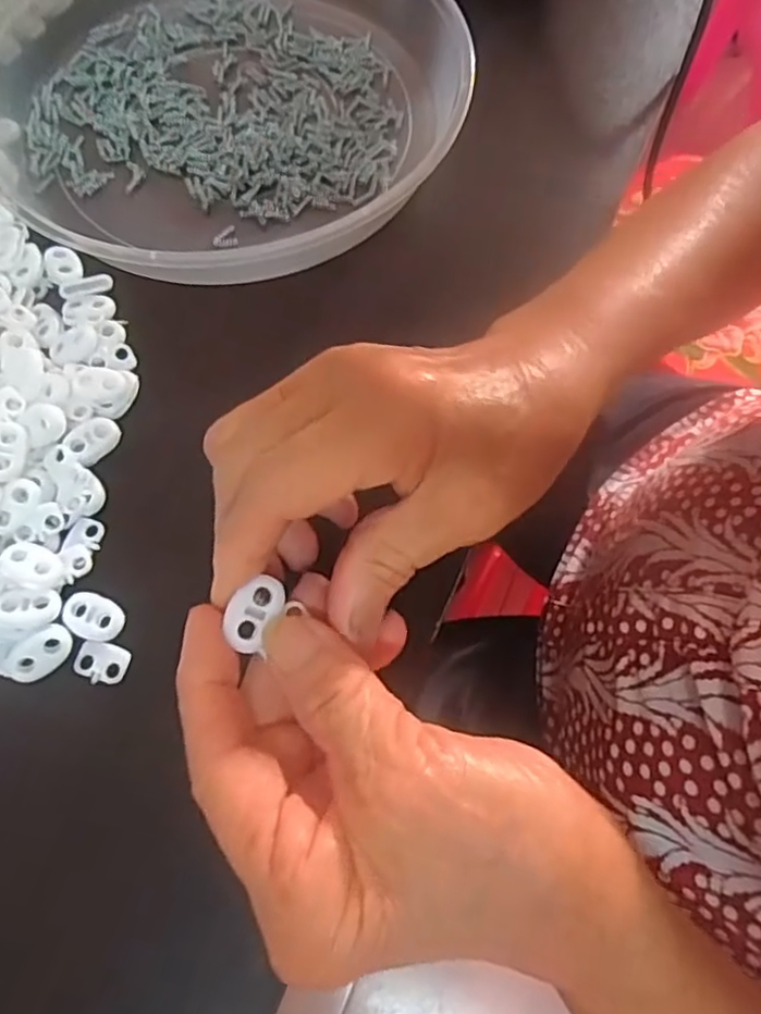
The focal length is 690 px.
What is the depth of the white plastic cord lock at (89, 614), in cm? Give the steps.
Edge pixels: (61, 617), (125, 617)
Physical size ≈ 2.3 cm
Size in pixels = 125 - 61 = 64 px
Depth = focal length · physical size / size in pixels = 690 · 2.3 / 64 = 24.8 cm
